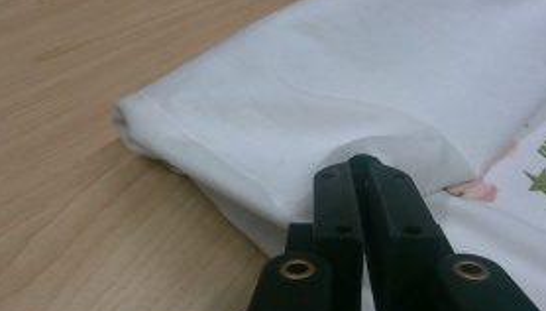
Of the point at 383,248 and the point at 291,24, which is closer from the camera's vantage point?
the point at 383,248

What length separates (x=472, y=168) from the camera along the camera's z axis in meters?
0.175

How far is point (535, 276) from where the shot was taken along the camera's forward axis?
0.144 metres

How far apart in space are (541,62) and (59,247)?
23.4 cm

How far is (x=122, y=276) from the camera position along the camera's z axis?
15.3 centimetres

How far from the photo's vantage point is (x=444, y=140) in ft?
0.568

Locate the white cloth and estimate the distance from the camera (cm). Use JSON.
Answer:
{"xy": [448, 56], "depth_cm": 19.4}

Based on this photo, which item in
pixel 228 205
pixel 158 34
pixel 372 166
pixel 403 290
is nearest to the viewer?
pixel 403 290

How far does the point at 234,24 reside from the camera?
0.264 metres

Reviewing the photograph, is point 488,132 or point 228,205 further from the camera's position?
point 488,132

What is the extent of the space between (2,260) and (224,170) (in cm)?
8.9

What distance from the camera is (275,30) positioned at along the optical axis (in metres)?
0.174

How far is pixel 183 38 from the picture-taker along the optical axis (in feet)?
0.832

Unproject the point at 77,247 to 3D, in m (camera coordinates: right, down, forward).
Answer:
(-0.071, 0.034, 0.162)

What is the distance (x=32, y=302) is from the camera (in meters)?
0.148

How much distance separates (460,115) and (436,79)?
19 mm

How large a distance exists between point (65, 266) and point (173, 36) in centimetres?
14.7

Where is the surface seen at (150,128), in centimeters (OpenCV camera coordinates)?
(-4.2, -0.9, 15.2)
